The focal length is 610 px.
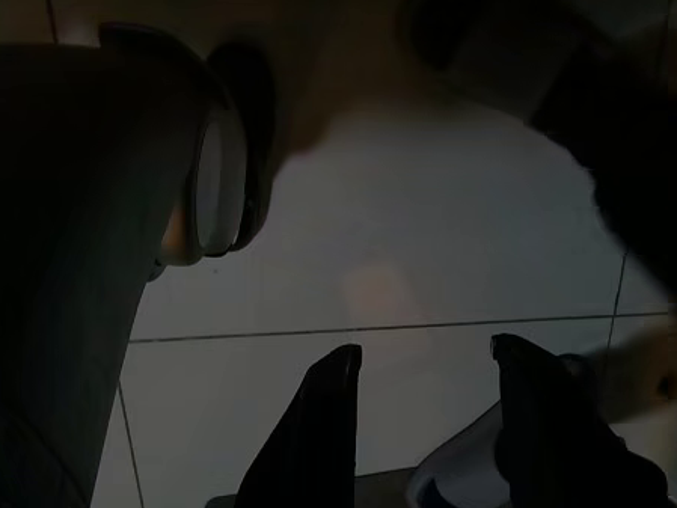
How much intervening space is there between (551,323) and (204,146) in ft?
1.904

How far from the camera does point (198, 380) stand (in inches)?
27.25

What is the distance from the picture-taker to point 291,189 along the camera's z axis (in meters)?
0.627

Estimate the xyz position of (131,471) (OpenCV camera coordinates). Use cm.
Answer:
(-24.0, 25.4, 72.6)

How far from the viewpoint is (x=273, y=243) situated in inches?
25.50

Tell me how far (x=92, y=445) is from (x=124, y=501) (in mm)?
702

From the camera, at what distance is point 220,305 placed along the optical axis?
666mm

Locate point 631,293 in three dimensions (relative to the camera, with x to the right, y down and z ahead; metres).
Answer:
(0.353, 0.047, 0.714)

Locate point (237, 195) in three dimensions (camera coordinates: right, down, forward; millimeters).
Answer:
(-53, -31, 330)

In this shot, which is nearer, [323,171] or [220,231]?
[220,231]

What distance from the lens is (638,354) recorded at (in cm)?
75.2

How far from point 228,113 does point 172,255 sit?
0.080 m

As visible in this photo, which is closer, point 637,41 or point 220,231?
point 220,231

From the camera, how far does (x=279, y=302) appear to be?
0.674 meters

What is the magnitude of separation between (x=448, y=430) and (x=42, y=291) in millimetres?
719

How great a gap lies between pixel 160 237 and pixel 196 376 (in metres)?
0.540

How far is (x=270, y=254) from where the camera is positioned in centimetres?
65.2

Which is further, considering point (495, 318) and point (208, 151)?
point (495, 318)

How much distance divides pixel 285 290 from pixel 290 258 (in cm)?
3.7

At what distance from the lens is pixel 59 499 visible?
10.2cm

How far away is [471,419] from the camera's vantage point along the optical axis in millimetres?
761
